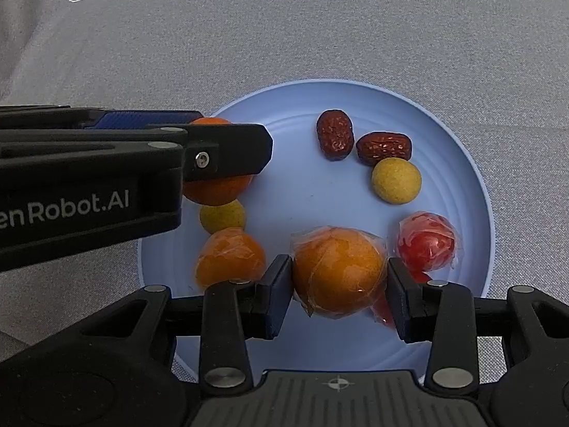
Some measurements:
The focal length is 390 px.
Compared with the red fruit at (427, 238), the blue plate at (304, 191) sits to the left in the photo.
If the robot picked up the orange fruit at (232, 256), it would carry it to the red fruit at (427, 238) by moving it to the right in the frame.
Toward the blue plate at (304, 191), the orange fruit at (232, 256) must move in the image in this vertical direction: up.
